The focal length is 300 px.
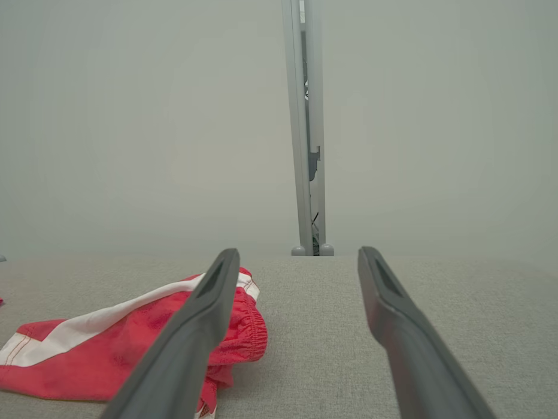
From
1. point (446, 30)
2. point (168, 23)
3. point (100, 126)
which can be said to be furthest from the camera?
point (100, 126)

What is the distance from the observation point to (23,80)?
75.2 centimetres

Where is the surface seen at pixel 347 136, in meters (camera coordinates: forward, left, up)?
(0.692, -0.161, 0.171)

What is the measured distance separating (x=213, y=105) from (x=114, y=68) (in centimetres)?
24.4

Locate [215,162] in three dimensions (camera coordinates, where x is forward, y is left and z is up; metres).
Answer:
(0.755, 0.158, 0.116)

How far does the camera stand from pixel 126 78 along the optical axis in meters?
0.72

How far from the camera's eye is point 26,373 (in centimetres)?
28.1

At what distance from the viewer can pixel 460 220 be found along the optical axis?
702 millimetres

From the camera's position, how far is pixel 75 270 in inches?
20.17

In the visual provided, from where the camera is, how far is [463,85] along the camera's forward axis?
2.022 ft

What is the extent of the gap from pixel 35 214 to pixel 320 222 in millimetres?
816

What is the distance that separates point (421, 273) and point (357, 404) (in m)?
0.24

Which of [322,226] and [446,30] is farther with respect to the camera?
[322,226]

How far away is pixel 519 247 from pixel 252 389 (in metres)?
0.78

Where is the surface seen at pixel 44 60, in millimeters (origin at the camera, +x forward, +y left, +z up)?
(731, 557, 353)

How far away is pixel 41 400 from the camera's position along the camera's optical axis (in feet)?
0.86

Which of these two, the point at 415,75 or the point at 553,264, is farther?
the point at 553,264

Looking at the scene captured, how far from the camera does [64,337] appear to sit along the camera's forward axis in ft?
1.01

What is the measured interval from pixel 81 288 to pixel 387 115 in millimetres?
669

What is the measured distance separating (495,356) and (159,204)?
77.8 centimetres

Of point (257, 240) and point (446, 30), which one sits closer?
point (446, 30)

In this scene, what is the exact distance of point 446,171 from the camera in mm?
674

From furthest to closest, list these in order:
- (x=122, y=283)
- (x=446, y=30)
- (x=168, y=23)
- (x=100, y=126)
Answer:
1. (x=100, y=126)
2. (x=168, y=23)
3. (x=446, y=30)
4. (x=122, y=283)
